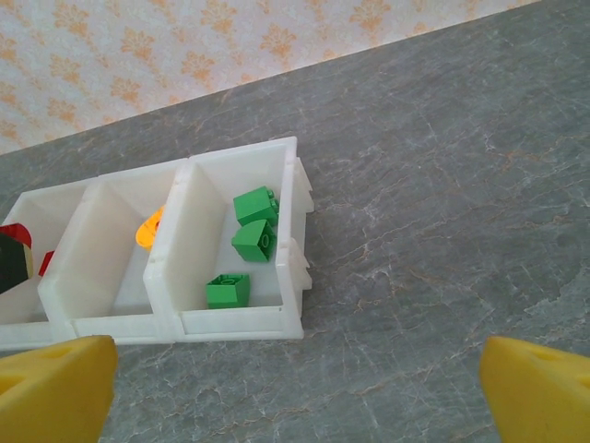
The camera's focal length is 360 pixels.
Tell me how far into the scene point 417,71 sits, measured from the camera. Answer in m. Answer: 0.477
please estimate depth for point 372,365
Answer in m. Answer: 0.286
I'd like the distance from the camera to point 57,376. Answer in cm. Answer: 7.2
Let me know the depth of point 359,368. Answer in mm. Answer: 288
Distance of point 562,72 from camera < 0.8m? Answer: Yes
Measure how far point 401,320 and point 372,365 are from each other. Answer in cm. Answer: 4.4
